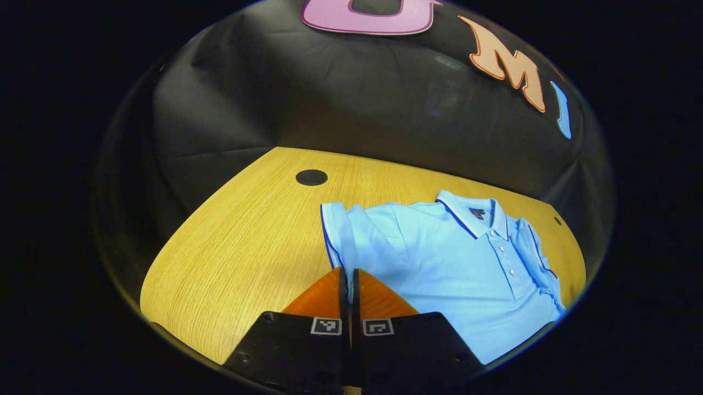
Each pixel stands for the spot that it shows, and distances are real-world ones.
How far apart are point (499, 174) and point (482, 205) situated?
7.82 inches

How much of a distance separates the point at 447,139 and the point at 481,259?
29.0 cm

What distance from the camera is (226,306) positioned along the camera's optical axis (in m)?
0.09

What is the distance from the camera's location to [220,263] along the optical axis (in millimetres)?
129

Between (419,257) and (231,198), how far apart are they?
0.26 metres

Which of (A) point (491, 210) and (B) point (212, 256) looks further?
(A) point (491, 210)

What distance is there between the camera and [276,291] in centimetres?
12.3

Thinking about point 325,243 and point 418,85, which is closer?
point 325,243

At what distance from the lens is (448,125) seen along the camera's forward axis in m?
0.30

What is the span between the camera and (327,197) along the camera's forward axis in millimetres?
249

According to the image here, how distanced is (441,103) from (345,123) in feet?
0.69

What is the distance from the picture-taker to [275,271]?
140 millimetres

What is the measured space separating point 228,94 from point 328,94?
251 mm

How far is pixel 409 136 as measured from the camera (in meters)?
0.34

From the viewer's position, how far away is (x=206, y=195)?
14.95 inches

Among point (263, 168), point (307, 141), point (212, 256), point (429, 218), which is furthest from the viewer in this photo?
point (307, 141)

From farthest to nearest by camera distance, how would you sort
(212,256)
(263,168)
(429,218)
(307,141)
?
1. (307,141)
2. (263,168)
3. (429,218)
4. (212,256)

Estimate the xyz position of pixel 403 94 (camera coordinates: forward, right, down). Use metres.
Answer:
(0.273, 0.100, -0.238)

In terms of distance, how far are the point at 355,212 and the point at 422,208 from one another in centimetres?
10.7

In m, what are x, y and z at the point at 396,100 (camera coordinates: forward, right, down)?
(0.285, 0.088, -0.225)

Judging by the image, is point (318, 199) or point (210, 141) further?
point (210, 141)

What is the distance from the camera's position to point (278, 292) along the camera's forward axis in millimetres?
122

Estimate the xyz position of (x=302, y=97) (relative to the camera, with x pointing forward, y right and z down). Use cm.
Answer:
(29.4, -10.1, -24.2)
